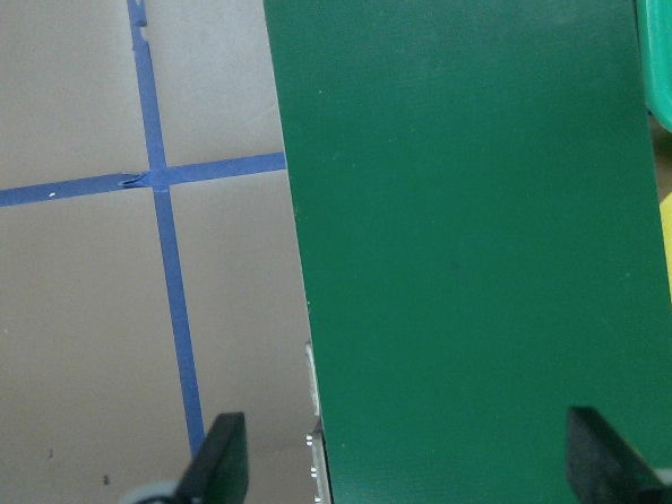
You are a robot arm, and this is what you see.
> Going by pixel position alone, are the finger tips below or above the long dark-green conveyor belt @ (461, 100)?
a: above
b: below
b
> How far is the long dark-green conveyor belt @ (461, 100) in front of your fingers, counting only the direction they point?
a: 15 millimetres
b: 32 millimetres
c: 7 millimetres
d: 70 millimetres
d
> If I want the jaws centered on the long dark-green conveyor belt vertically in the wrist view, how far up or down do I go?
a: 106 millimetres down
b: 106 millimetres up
b
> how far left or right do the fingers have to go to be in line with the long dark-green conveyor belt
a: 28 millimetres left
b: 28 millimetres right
b
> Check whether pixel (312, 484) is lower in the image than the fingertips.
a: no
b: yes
b
